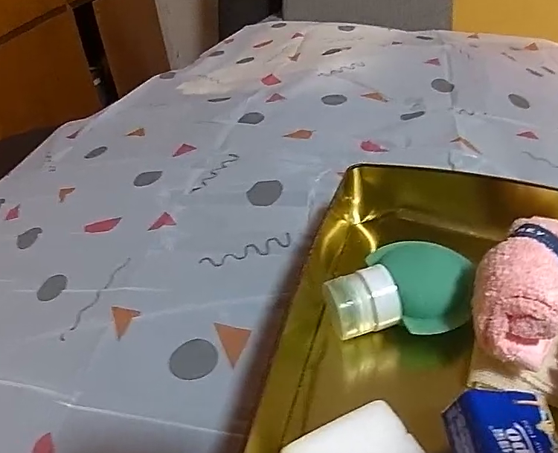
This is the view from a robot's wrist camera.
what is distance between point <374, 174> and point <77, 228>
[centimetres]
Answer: 27.1 cm.
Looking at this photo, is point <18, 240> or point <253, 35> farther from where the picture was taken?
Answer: Point <253, 35>.
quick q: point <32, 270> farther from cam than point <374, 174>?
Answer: Yes.
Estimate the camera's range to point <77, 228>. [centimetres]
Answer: 40.4 cm.
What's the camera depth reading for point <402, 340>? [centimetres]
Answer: 24.7 cm.
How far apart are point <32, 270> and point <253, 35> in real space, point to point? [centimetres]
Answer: 65.7 cm.
